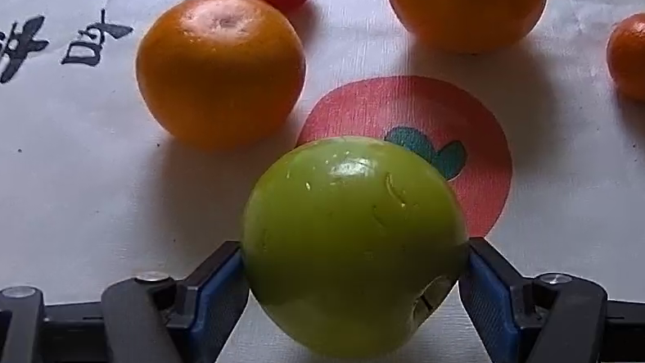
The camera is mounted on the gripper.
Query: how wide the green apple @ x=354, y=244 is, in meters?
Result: 0.048 meters.
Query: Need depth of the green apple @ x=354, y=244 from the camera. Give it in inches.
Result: 4.7 inches.
